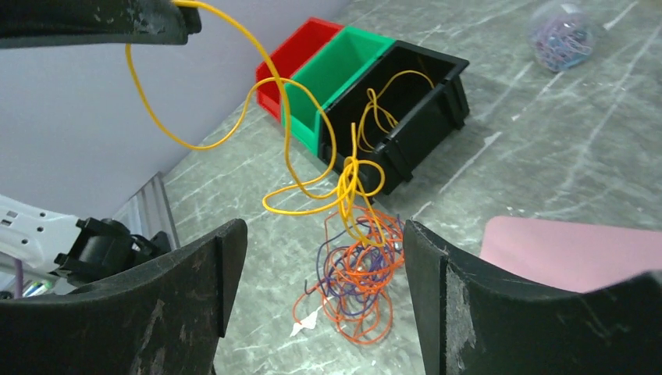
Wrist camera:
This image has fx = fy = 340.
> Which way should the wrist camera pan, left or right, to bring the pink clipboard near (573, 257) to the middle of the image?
right
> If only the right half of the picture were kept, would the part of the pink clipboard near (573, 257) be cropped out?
no
